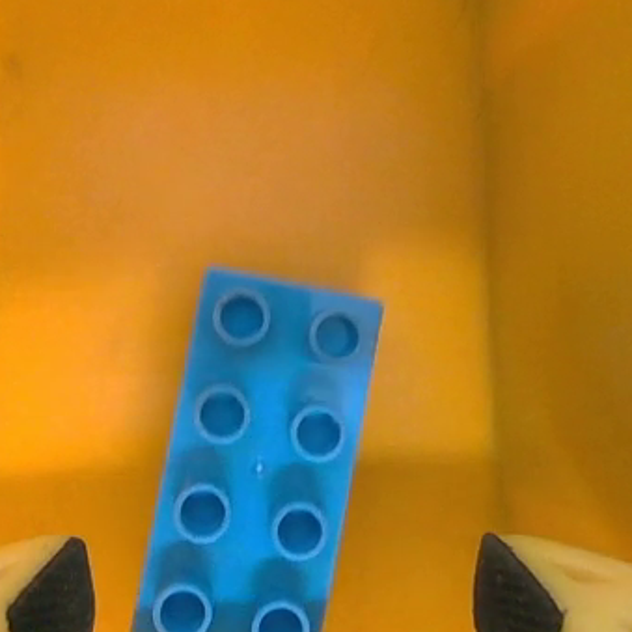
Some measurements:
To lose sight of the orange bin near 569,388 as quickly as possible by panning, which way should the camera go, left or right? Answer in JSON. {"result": "left"}
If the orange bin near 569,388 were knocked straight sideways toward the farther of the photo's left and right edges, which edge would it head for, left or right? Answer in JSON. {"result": "left"}
